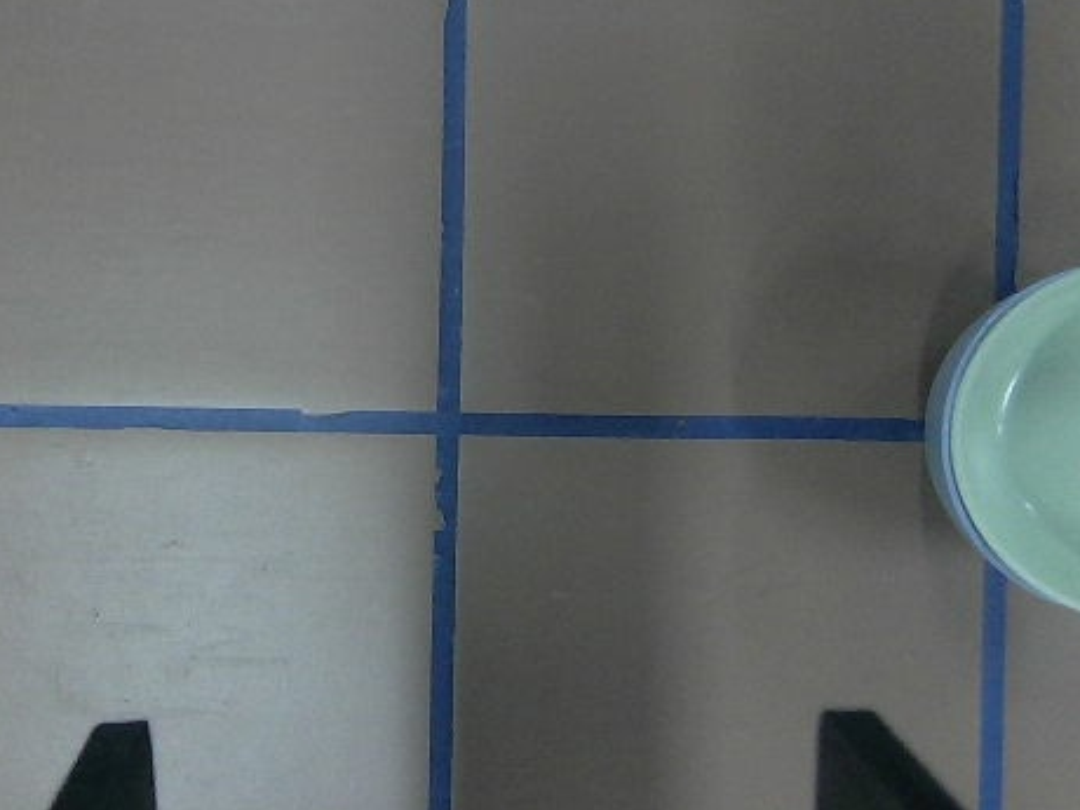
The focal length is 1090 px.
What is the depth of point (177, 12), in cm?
47.8
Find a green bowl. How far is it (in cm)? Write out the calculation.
Pixel: (1031, 421)
Opposite edges: (1031, 287), (1031, 590)
Size in the image = 590 - 287 = 303 px
Physical size ~ 11.7 cm
Distance = focal length * physical size / size in the image = 1090 * 11.7 / 303 = 42.1 cm
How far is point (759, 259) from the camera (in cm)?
47.7
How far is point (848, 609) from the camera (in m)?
0.477
